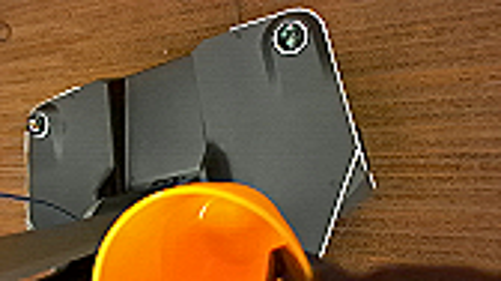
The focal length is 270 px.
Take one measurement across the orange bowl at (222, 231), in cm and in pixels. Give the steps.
Actual span ≈ 7.8 cm
Opposite edges: (108, 231), (290, 231)
Span in the image = 290 - 108 = 182 px
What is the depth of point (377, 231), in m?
0.60
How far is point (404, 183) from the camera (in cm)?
55.5
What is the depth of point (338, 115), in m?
0.40
